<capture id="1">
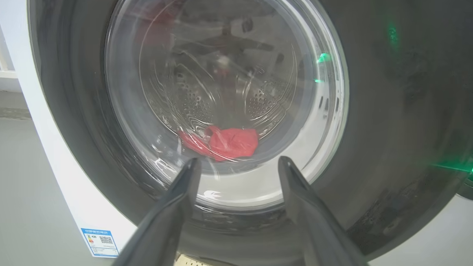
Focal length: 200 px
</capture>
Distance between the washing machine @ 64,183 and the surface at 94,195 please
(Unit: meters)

0.062m.

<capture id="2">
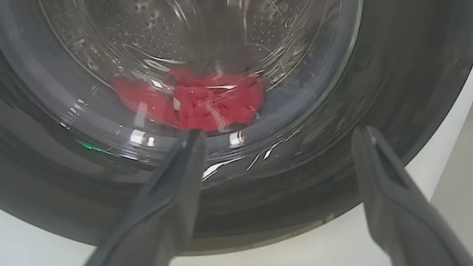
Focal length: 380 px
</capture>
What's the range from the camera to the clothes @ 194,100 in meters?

0.429m.

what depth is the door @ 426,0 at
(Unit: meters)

0.276m.

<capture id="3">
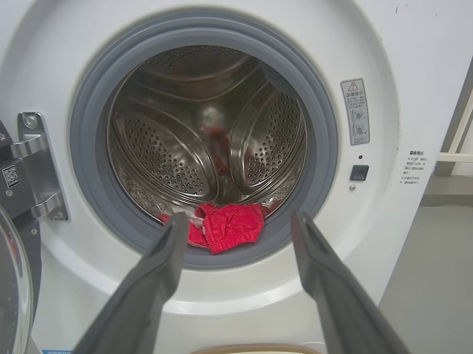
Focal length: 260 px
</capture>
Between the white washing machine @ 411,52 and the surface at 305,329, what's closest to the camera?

The white washing machine @ 411,52.

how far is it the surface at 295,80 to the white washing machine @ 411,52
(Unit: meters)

0.132m.

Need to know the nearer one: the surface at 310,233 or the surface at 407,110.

The surface at 310,233.

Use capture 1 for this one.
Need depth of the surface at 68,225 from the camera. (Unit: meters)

0.602m.

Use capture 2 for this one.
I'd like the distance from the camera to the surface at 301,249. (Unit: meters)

0.484m.

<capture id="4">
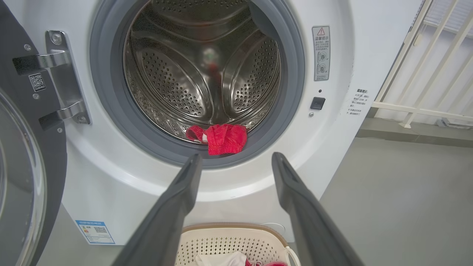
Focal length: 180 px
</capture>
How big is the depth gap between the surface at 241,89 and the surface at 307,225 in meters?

0.601m.

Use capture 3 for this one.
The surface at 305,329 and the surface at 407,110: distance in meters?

0.399m.

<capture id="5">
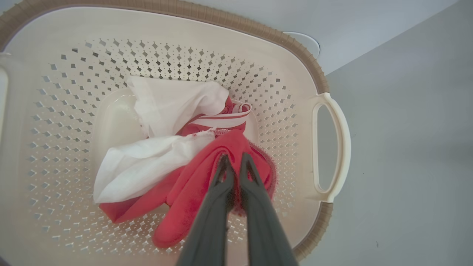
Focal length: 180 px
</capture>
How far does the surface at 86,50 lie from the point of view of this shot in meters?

0.208m.

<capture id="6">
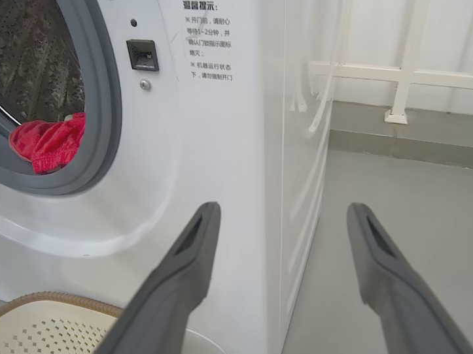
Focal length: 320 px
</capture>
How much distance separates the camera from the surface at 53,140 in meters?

0.413m.

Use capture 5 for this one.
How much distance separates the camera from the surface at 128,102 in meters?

0.276m.

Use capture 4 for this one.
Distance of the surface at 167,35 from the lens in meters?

0.565m.

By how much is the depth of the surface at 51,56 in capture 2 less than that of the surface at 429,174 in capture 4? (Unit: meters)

0.676m.

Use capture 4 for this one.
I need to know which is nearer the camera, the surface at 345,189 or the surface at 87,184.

The surface at 87,184.

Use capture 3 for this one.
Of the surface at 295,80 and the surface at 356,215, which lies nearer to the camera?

The surface at 295,80.

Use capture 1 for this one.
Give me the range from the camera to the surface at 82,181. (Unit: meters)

0.380m.

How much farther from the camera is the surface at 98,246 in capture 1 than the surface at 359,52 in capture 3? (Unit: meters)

0.169m.

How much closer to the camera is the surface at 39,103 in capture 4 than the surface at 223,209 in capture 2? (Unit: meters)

0.177m.

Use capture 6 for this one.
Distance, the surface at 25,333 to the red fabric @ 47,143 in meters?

0.304m.

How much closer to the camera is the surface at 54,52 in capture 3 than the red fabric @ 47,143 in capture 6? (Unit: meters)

0.127m.

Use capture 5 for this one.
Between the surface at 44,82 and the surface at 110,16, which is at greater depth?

The surface at 44,82.

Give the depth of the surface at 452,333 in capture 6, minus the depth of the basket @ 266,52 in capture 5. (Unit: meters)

-0.146m.

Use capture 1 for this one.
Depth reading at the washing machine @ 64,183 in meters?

0.383m.

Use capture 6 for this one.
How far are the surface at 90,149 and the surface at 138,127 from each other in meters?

0.066m.

